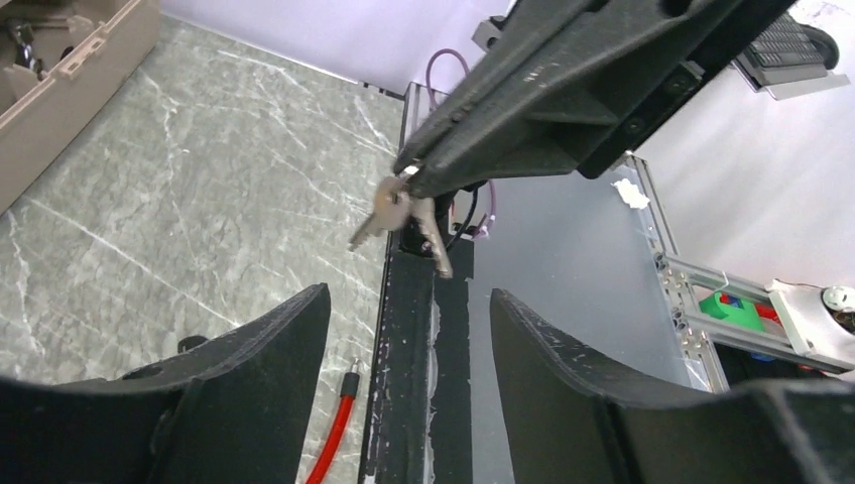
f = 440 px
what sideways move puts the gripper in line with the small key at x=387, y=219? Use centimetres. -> Just about 0.5cm to the left.
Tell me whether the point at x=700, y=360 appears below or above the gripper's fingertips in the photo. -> In the photo, the point at x=700, y=360 is below the gripper's fingertips.
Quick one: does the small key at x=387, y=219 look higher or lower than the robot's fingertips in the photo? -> The small key at x=387, y=219 is higher in the photo.
